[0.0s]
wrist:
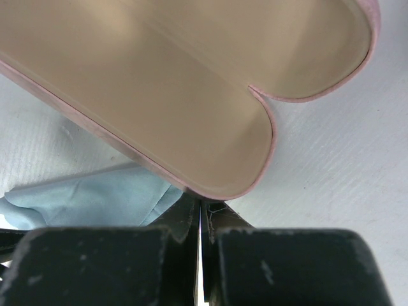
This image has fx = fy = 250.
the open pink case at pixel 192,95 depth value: 12 centimeters
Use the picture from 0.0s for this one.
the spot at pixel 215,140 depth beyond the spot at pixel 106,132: 2 centimeters
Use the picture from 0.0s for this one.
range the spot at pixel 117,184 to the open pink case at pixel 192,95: 8 centimeters
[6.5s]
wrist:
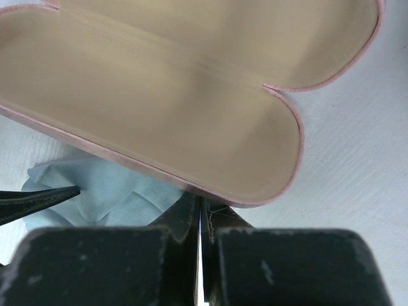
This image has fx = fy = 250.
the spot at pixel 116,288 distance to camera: 3 centimeters
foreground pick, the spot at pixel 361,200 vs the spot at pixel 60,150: the spot at pixel 361,200
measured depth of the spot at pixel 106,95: 11 centimeters
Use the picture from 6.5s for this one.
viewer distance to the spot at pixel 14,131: 17 centimeters
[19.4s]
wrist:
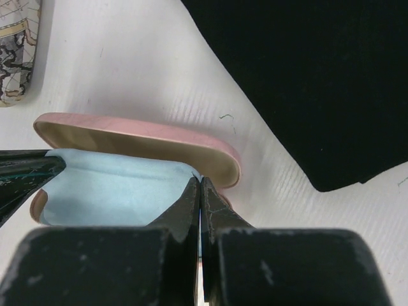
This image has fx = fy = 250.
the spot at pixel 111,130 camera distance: 16 centimeters
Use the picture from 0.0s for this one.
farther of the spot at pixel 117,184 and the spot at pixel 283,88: the spot at pixel 117,184
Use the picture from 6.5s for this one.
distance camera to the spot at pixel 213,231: 7 centimeters
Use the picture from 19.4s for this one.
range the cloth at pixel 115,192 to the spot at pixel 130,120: 6 centimeters
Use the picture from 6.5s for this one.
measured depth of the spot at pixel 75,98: 11 centimeters
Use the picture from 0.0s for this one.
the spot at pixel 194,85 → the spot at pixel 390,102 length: 10 centimeters
